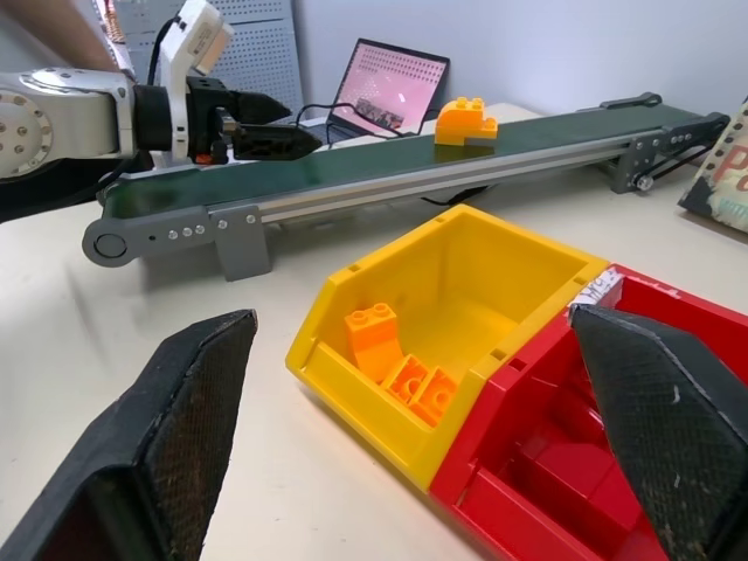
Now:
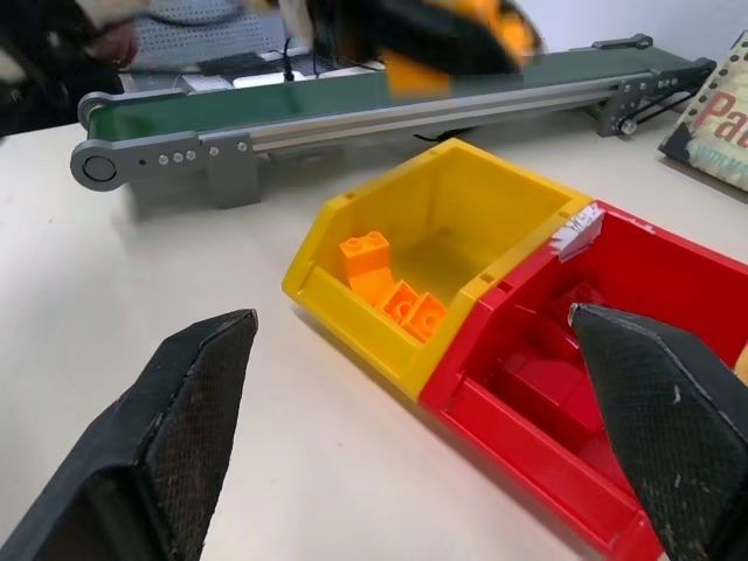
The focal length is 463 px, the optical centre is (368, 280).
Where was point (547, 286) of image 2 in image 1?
[566, 359]
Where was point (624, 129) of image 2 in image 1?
[640, 185]
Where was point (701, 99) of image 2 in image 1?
[718, 154]
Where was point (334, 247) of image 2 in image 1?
[339, 320]
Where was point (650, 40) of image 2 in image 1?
[659, 98]
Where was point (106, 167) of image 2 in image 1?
[117, 244]
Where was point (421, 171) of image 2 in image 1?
[428, 239]
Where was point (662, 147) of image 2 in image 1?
[681, 202]
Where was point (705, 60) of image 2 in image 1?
[717, 114]
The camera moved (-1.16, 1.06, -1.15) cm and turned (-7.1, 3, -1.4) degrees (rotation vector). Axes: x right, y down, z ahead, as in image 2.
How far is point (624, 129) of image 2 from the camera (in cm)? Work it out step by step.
In image 1: (640, 185)
Lens distortion: small
Without the rotation = (640, 185) rotated by (7.1, -3, 1.4) degrees = (619, 134)
Parallax in x = 619 - 624 = -5 px, too small to triangulate
Estimated depth ≈ 53.9 cm
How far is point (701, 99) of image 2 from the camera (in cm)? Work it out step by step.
In image 1: (718, 154)
Lens distortion: small
Without the rotation = (718, 154) rotated by (7.1, -3, 1.4) degrees = (698, 105)
Parallax in y = 105 - 99 = 6 px, too small to triangulate
Estimated depth ≈ 47.8 cm
